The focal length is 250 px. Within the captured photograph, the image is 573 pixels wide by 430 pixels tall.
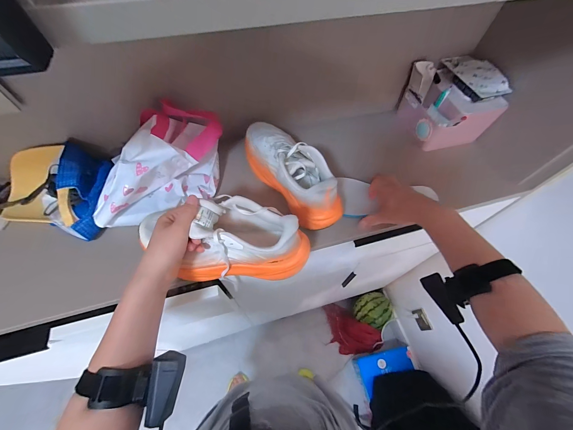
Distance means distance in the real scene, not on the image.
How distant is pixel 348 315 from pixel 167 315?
85.2 cm

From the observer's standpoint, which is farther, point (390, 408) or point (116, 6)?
point (390, 408)

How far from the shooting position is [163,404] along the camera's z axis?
0.910 feet

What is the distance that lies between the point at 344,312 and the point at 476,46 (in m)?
1.157

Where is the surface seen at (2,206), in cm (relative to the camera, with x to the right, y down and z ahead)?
(-54.2, -1.7, 47.1)

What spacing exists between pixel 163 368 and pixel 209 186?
12.41 inches

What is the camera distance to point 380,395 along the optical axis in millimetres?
1197

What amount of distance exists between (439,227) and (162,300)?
40.3 cm

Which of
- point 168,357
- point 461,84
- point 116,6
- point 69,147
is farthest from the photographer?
point 461,84

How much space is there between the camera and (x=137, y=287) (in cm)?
29.5

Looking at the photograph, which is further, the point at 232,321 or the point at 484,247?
the point at 232,321

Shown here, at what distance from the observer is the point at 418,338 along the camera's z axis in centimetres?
112.6

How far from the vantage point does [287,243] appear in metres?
0.335

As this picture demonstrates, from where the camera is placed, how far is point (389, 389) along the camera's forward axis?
118.8 cm

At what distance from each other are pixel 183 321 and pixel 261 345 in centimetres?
61.8

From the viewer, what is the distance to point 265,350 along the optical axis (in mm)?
1399

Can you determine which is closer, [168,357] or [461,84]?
[168,357]

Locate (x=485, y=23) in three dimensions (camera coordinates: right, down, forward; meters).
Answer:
(0.413, -0.398, 0.512)

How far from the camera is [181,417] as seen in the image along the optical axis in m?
1.140

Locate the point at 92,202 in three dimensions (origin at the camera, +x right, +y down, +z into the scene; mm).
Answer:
(-332, -22, 424)

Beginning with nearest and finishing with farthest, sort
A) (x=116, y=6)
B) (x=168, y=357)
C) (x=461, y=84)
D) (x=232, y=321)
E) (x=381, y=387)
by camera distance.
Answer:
(x=116, y=6) → (x=168, y=357) → (x=461, y=84) → (x=232, y=321) → (x=381, y=387)

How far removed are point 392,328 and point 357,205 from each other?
1128mm

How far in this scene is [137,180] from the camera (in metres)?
0.411
